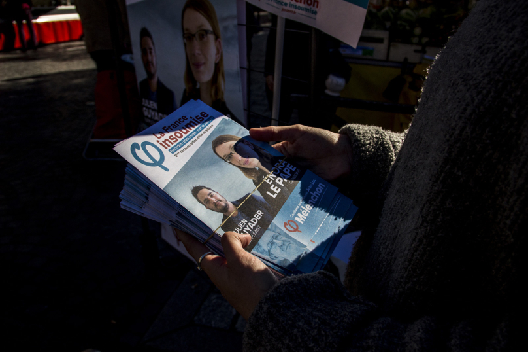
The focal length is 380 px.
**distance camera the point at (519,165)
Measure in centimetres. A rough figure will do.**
19 centimetres

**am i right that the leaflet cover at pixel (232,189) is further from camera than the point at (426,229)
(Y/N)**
Y

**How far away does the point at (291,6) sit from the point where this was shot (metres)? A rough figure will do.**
0.39 metres

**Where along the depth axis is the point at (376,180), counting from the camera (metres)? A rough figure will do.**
0.34 metres

